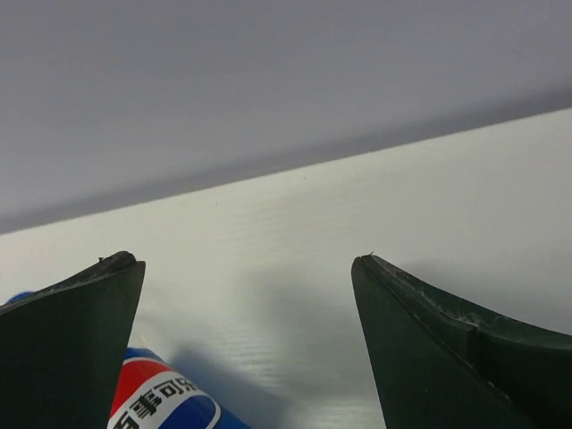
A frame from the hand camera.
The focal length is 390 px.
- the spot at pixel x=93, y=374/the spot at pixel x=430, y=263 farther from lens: spot at pixel x=430, y=263
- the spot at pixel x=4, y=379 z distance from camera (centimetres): 6.4
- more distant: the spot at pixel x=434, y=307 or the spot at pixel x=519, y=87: spot at pixel x=519, y=87
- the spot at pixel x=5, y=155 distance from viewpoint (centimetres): 19.5
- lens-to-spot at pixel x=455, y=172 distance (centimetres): 18.6
